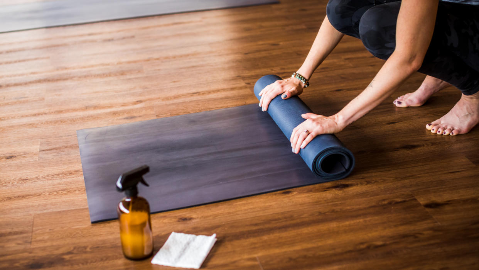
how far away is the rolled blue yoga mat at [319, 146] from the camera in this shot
6.1 feet
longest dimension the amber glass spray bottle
0.7 feet
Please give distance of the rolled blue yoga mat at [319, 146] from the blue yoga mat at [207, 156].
1.2 feet
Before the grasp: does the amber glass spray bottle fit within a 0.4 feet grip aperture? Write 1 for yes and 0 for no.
1
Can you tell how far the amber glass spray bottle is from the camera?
5.3 feet
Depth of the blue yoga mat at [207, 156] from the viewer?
6.7 feet
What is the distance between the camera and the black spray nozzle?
5.2 feet
